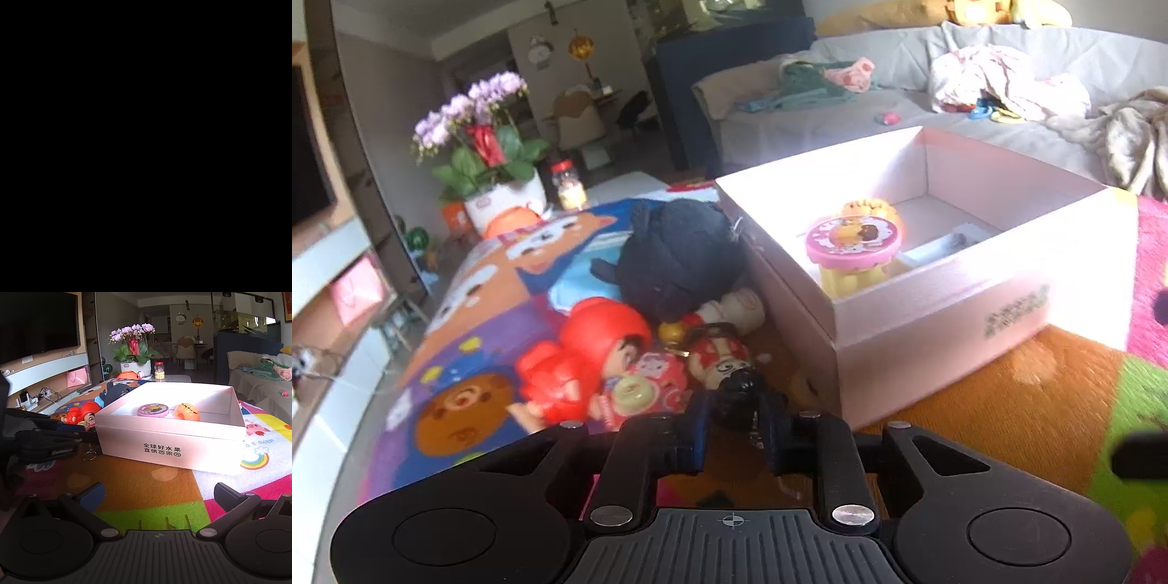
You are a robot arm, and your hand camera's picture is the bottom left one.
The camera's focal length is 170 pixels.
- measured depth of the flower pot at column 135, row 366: 1.222 meters
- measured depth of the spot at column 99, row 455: 0.257 meters
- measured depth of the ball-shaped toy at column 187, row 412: 0.315 meters
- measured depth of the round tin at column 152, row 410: 0.278 meters
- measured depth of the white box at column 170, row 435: 0.194 meters
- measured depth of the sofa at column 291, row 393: 0.751 meters
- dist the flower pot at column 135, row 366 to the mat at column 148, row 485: 1.199 meters
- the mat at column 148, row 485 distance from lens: 0.196 meters
